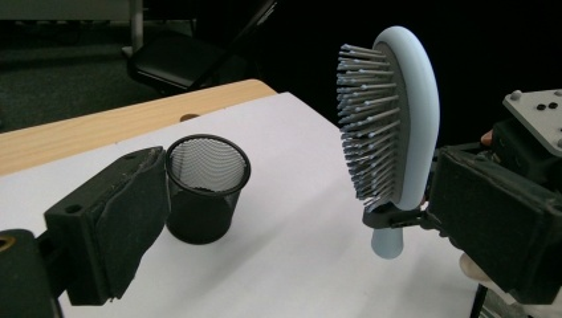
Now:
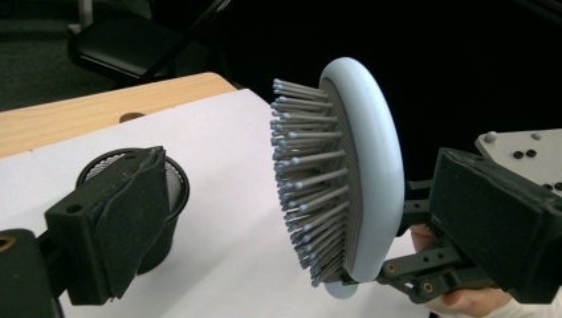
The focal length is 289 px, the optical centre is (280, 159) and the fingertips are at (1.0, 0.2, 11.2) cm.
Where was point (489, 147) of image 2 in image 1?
[515, 103]
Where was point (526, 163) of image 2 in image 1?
[548, 113]
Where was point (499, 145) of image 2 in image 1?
[523, 101]
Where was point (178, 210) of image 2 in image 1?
[239, 186]
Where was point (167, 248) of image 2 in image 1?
[228, 222]
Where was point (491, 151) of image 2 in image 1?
[516, 106]
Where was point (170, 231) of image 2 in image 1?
[230, 207]
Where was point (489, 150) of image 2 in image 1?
[515, 105]
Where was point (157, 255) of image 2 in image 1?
[218, 228]
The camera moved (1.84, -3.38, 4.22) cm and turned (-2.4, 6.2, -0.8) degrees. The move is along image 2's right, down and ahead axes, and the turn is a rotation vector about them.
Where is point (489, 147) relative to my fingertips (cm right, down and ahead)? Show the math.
Same point in image 1: (515, 103)
Lens distortion: small
Without the rotation = (515, 103) rotated by (2.4, -6.2, 0.8) degrees = (469, 98)
Disparity in y = 98 - 147 = -49 px
Pixels from centre = 98 - 159 = -61 px
Depth = (focal length * move down - pixels from centre * move ahead) / disparity = (289 * (-3.38) - (-61) * 4.22) / (-49) = (-976.82 - (-257.42)) / (-49) = -719.4 / (-49) = 14.7 cm
Right of the camera ≈ 10.8 cm
Down from the camera ≈ -0.6 cm
Offset = (right, down, depth) - fingertips = (10.8, -0.6, 14.7) - (1.0, 0.2, 11.2) = (9.8, -0.8, 3.5) cm
If I closed now, would that point be between the fingertips? no
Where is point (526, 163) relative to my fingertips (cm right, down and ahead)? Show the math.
Same point in image 1: (548, 113)
Lens distortion: small
Without the rotation = (548, 113) rotated by (2.4, -6.2, 0.8) degrees = (497, 108)
Disparity in y = 108 - 163 = -55 px
Pixels from centre = 108 - 159 = -51 px
Depth = (focal length * move down - pixels from centre * move ahead) / disparity = (289 * (-3.38) - (-51) * 4.22) / (-55) = (-976.82 - (-215.22)) / (-55) = -761.6 / (-55) = 13.8 cm
Right of the camera ≈ 11.9 cm
Down from the camera ≈ 0.2 cm
Offset = (right, down, depth) - fingertips = (11.9, 0.2, 13.8) - (1.0, 0.2, 11.2) = (10.9, 0.0, 2.6) cm
If I closed now, would that point be between the fingertips? no
